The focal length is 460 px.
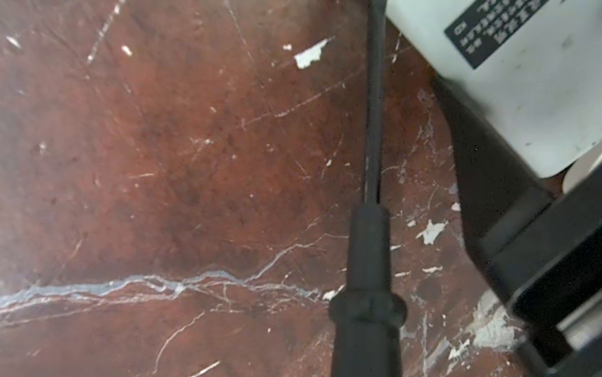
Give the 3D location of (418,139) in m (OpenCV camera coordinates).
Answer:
(0.043, -0.016, 0.164)

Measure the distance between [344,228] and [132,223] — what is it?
69mm

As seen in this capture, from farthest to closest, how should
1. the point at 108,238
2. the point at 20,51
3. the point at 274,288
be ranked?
the point at 274,288
the point at 108,238
the point at 20,51

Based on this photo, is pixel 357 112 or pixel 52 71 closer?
pixel 52 71

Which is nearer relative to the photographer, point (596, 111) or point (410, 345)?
point (596, 111)

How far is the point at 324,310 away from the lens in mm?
175

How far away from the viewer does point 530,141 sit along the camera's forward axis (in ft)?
0.526

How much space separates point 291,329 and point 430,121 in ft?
0.286

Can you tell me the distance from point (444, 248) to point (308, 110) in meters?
0.083

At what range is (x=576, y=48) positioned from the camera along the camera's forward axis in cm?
14.1

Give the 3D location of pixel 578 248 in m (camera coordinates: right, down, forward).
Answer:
(0.051, 0.010, 0.079)

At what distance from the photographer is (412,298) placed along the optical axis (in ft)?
0.618

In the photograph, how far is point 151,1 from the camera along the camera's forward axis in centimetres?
12.3

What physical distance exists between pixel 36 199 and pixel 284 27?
78mm

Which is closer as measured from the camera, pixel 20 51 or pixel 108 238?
pixel 20 51

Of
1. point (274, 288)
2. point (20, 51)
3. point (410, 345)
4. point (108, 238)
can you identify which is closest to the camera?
point (20, 51)

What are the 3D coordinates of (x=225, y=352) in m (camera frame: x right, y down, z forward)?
(-0.025, 0.053, 0.165)

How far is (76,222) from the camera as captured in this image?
0.442 feet

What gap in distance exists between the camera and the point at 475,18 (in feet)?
0.430

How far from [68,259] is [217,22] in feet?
0.240

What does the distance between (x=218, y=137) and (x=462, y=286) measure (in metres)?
0.124

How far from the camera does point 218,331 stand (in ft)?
0.529

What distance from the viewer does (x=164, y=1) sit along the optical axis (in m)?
0.124
